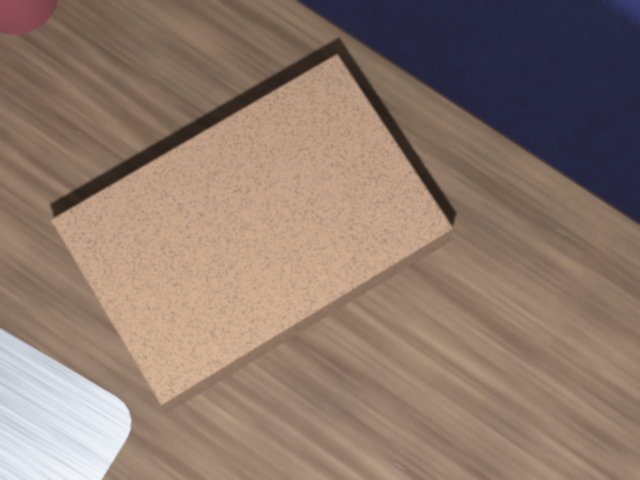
viewer distance to point <16, 241>	32.3 inches
camera range to the box at <252, 231>	31.2 inches
point <210, 195> camera distance	31.4 inches
the box at <252, 231> → point <352, 69> length	4.6 inches
point <520, 99>-point <584, 434> closer to camera	point <584, 434>
measured depth of point <352, 69>	33.3 inches
point <248, 279> depth	30.9 inches
